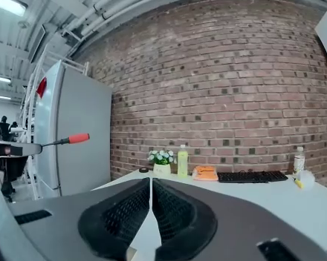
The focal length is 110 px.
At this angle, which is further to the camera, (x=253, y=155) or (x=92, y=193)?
(x=253, y=155)

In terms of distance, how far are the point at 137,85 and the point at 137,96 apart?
4.30 inches

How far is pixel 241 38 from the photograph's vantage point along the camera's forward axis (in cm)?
64.6

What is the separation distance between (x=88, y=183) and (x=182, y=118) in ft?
2.906

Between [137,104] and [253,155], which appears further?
[137,104]

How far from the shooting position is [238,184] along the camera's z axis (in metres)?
0.560

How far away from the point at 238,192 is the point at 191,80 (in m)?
0.775

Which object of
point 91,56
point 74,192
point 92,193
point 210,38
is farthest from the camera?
point 91,56

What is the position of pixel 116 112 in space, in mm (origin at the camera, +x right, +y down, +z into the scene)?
(-458, -179, 1044)

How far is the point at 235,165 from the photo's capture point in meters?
0.684

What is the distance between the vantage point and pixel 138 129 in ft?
3.117

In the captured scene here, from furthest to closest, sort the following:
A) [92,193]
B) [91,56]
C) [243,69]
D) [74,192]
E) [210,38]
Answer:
[91,56]
[210,38]
[243,69]
[74,192]
[92,193]

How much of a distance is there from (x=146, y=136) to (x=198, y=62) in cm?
72.1

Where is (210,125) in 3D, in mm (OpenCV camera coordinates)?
(325, -31, 752)

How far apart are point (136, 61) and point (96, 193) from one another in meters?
1.185

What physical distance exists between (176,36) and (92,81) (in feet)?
2.770

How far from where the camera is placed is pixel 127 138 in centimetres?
99.1

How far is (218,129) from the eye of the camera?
2.400 ft

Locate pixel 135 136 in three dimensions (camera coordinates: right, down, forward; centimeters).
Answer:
(-24.3, 5.7, 96.1)

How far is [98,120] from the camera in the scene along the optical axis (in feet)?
2.792

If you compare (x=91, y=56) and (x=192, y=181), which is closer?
(x=192, y=181)

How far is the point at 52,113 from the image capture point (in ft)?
1.594

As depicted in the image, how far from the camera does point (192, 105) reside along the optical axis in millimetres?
797
